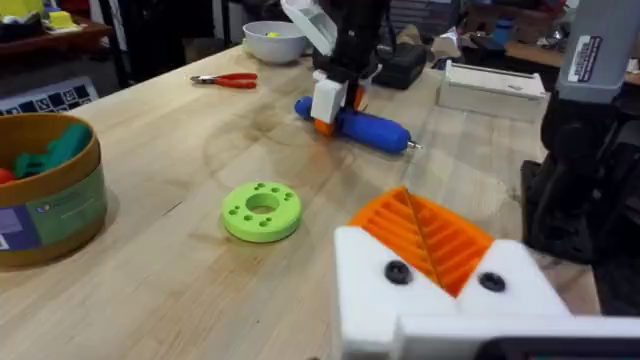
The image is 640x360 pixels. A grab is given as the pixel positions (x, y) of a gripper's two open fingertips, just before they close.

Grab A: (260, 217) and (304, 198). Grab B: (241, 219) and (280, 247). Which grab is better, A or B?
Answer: A

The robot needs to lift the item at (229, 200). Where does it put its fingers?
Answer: [[259, 211], [309, 238]]

